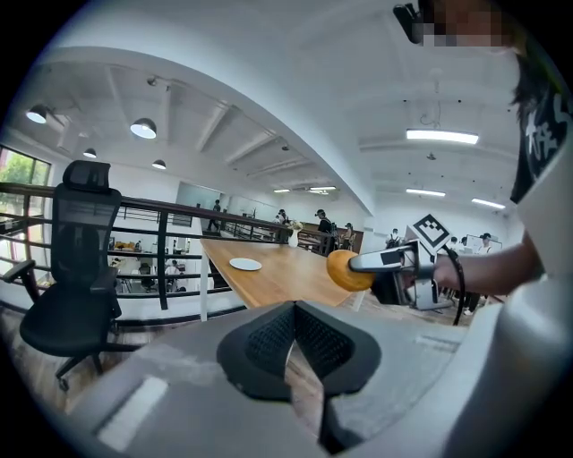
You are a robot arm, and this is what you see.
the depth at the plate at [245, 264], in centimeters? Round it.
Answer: 63
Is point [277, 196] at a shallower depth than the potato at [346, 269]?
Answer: No.
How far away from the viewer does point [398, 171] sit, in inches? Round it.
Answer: 131
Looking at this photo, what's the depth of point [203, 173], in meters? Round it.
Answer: 5.22
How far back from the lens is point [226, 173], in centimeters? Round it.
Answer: 592
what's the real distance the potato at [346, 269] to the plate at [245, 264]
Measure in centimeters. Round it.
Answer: 53
